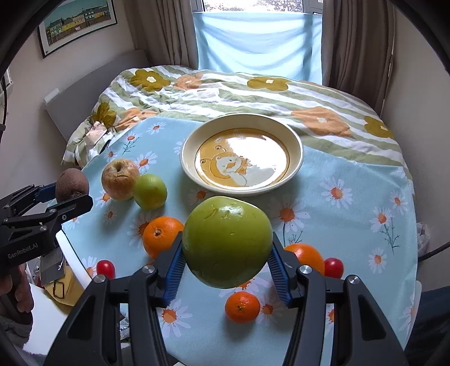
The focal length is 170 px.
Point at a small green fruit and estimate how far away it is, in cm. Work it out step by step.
Location: (150, 191)
Opposite edges: (149, 173), (151, 210)
Size in the image = sqrt((151 - 149)^2 + (210 - 173)^2) = 37 px
Real size: about 5.2 cm
Depth = focal length * real size / size in the image = 170 * 5.2 / 37 = 23.9 cm
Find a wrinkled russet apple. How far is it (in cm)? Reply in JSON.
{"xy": [120, 183], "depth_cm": 22.9}
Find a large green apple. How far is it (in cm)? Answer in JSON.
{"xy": [227, 241], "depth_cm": 8.2}
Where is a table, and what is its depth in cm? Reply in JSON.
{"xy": [351, 174], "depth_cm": 24.9}
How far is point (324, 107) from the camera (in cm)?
70.8
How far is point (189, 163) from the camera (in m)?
0.274
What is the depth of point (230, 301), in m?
0.149
